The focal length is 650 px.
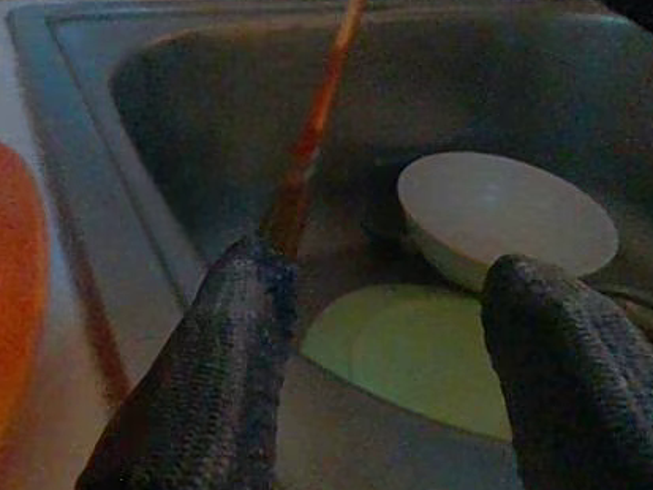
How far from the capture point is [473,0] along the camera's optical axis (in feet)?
1.668

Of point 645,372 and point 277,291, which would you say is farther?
point 277,291

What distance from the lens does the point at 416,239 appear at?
0.470m

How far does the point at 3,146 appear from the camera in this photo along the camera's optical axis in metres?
0.192

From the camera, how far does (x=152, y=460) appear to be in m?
0.061

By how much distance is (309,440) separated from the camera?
13.7 cm

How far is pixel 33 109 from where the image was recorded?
273mm

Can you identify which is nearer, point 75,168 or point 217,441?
point 217,441

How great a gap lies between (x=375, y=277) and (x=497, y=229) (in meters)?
0.106

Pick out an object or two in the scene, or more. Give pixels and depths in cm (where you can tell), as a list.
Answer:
- white plate [508, 211]: 51.5 cm
- pale green plate [426, 359]

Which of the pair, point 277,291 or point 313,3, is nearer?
point 277,291

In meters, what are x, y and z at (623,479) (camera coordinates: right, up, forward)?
(0.030, -0.023, 0.063)

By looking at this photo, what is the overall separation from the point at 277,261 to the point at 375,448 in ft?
0.193

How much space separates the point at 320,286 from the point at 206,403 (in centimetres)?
40.1

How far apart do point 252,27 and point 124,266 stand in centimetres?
27.3

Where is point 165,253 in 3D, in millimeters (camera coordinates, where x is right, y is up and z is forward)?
(-48, -3, 190)

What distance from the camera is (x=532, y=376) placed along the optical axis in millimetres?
84

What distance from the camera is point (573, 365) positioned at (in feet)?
0.241
